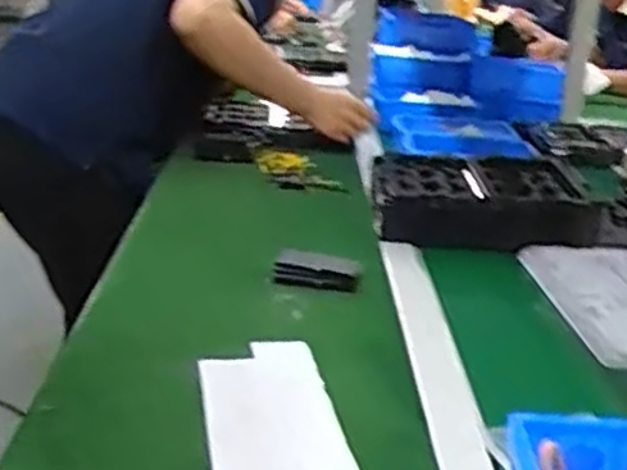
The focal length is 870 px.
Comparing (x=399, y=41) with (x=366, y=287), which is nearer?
(x=366, y=287)

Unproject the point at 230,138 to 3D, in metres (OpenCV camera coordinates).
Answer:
(-0.144, -0.166, 1.508)

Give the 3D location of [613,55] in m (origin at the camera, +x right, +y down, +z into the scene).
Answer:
(0.916, -0.548, 2.625)

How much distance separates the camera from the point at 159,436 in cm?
61.1

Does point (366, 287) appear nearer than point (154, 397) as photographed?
No

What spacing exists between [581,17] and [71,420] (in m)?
1.599

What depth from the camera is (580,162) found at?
161.3 centimetres

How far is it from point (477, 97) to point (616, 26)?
39.27 inches

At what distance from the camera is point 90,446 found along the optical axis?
605 mm

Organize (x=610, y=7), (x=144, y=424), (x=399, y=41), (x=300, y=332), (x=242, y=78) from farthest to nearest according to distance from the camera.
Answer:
(x=610, y=7), (x=399, y=41), (x=242, y=78), (x=300, y=332), (x=144, y=424)

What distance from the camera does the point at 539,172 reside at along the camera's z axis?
1.206 meters

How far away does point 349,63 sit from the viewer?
102.23 inches

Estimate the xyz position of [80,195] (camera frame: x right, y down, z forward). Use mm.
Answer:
(-376, -64, 1422)

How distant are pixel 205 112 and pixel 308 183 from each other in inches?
16.78

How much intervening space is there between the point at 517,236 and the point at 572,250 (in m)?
0.070

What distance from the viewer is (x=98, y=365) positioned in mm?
732

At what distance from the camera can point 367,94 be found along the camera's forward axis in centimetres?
209.2

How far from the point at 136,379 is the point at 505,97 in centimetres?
139.6

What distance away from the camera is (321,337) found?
2.699 ft

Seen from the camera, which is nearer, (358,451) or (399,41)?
(358,451)

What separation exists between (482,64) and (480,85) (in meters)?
0.066

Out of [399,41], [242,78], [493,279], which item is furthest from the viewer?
[399,41]

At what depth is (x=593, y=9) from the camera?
6.030 ft
